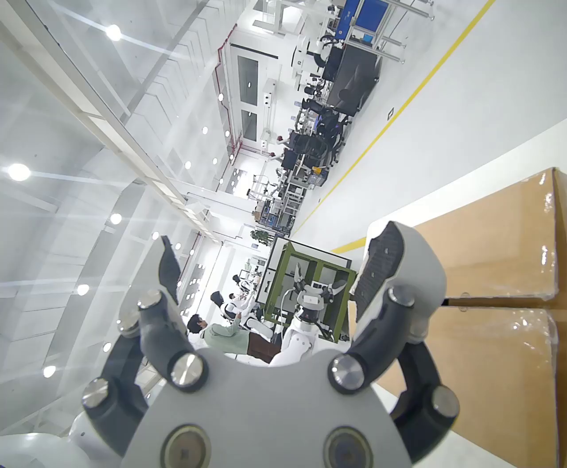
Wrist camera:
* **farther from camera (point [452, 354] vs point [392, 284]):** Point [452, 354]
* **closer to camera (point [276, 248] vs point [71, 364]):** Point [276, 248]
* **lens-to-point [312, 173] distance:** 4.87 meters
* **farther target (point [56, 391], point [491, 185]):** Point [56, 391]
